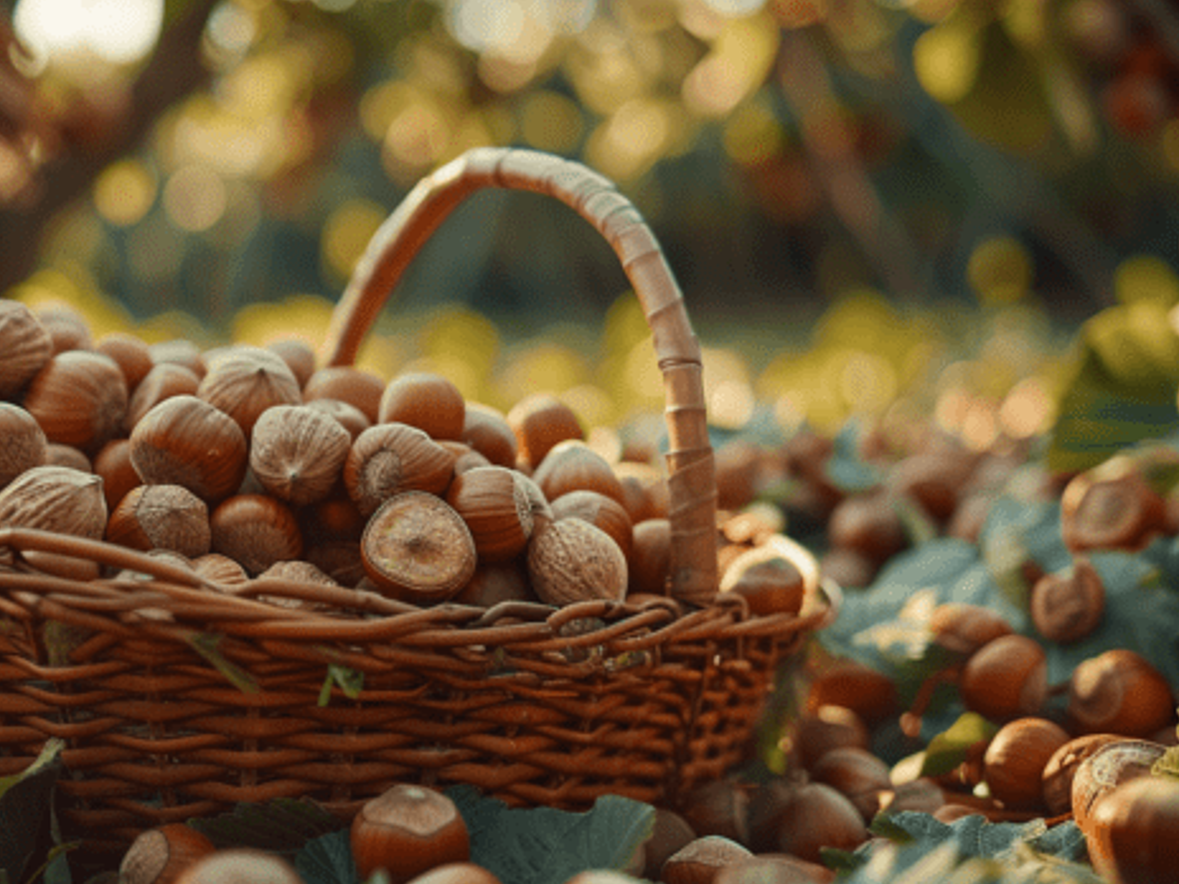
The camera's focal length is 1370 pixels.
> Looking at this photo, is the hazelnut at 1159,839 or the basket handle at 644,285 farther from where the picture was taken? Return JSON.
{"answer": "basket handle"}
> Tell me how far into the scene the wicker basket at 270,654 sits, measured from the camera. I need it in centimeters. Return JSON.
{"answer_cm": 24.2}
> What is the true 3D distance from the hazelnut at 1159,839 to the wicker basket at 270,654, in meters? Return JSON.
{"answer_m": 0.149}
